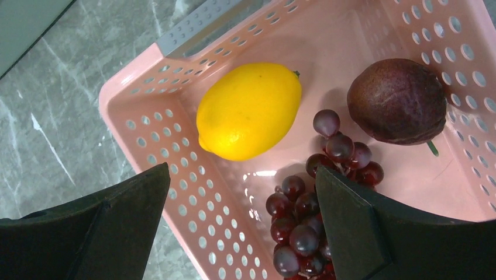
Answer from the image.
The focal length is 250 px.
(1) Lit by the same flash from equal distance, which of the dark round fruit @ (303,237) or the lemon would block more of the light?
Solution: the lemon
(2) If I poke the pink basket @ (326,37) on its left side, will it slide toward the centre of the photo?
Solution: no
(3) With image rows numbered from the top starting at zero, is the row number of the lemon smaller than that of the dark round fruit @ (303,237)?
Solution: yes
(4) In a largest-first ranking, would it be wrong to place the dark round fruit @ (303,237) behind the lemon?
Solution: no
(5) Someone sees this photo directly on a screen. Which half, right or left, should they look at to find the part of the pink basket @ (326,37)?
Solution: right
